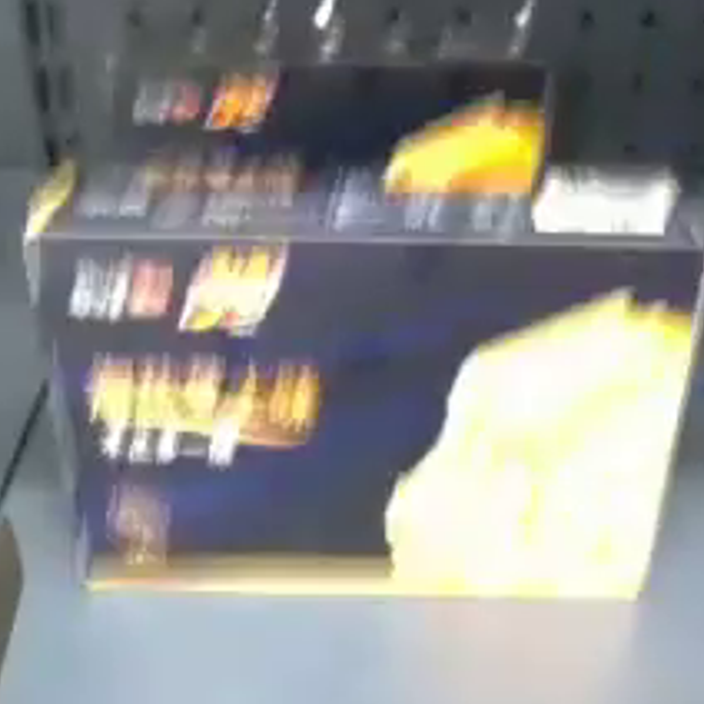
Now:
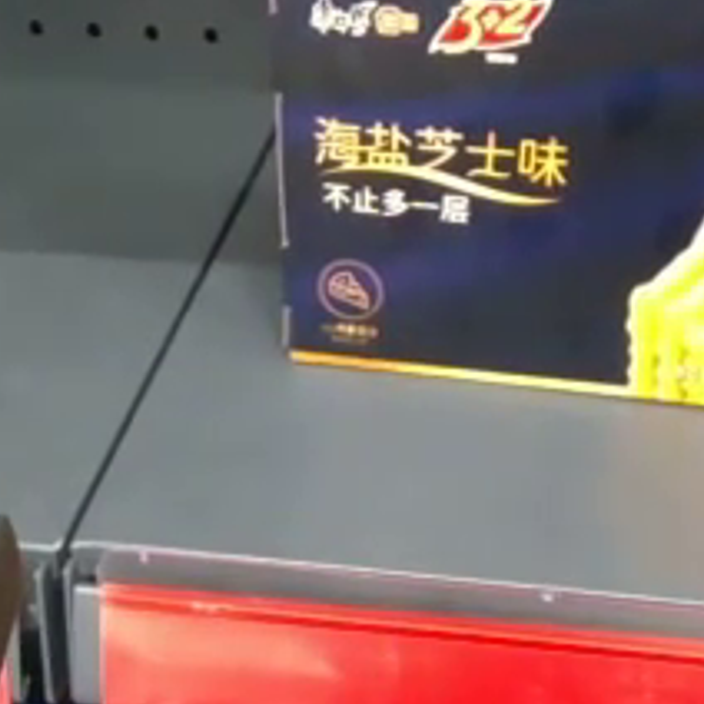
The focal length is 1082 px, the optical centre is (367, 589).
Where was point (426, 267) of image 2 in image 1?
[203, 497]
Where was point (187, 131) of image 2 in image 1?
out of view
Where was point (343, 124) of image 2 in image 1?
[111, 385]
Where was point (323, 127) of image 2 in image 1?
[93, 393]
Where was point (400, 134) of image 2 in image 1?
[163, 394]
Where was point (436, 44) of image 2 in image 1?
[183, 325]
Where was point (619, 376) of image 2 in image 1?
[389, 573]
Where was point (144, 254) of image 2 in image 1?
out of view
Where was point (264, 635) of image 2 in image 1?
out of view
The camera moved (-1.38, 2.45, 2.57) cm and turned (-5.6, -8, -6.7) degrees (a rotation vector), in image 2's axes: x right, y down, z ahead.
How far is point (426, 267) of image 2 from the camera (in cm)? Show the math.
Match in image 1: (203, 497)
Lens distortion: small
Corrected for the turn = (203, 497) rotated by (5.6, 8, 6.7) degrees = (372, 381)
Shift in y = 381 − 267 = 114 px
Pixels from centre = 381 − 589 = -208 px
Depth = (focal length × move down − pixels from centre × move ahead) / shift = (1082 × 2.45 − (-208) × 2.57) / 114 = (2650.9 − (-534.56)) / 114 = 3185.46 / 114 = 27.9 cm
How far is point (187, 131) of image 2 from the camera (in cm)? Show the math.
Match in image 1: out of view, so can't triangulate
Depth by eye ≈ 42.7 cm
